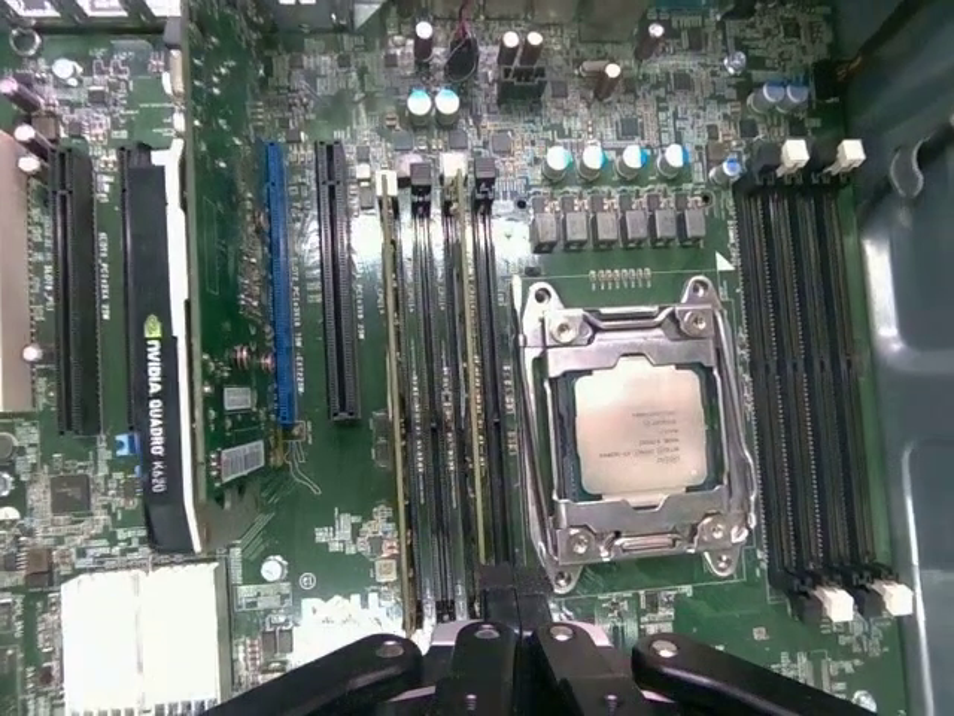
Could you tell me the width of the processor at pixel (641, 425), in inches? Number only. 1.7
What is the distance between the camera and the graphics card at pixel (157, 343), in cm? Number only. 12.2
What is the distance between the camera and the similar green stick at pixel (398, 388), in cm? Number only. 19.3
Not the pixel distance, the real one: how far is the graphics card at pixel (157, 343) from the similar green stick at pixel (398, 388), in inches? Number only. 3.3
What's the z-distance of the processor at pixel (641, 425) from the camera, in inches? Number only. 7.6
